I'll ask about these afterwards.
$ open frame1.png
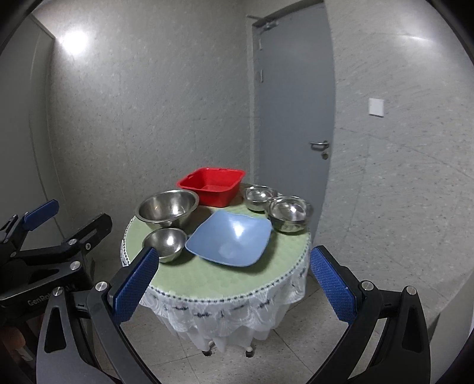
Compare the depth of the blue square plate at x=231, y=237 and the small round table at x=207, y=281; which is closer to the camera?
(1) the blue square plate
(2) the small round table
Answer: 2
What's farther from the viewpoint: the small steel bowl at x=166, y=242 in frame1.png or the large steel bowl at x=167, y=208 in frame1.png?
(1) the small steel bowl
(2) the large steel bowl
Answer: 2
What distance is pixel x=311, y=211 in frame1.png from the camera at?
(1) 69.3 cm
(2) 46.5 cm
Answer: 2
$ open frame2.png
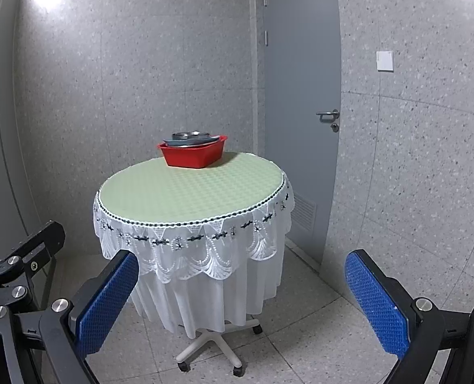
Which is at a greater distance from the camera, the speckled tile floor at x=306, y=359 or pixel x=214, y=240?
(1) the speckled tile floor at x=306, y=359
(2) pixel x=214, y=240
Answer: 1
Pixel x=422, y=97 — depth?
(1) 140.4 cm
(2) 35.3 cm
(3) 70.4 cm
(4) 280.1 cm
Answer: 3
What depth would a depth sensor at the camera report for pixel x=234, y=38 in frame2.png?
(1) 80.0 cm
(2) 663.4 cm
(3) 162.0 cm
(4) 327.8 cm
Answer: 3
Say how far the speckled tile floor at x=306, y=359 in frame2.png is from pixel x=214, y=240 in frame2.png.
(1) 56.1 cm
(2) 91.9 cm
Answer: 2
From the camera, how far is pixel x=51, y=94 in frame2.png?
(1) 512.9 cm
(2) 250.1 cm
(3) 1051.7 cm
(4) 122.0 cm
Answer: 4
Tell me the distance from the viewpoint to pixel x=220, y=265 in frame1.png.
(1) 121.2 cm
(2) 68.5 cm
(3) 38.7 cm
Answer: 3
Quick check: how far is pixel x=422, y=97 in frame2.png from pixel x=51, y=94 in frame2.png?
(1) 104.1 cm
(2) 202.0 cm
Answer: 2
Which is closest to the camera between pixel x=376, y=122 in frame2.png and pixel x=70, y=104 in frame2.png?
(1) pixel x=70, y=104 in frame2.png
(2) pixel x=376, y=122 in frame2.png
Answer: 2
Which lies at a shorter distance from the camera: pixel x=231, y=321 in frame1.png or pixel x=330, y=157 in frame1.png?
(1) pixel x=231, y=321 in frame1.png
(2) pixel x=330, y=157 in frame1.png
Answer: 1
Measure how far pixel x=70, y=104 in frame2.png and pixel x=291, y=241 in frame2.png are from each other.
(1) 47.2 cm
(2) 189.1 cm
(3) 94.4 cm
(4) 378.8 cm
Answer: 2
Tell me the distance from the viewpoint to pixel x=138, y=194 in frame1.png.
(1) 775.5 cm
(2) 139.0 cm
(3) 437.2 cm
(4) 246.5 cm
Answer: 2
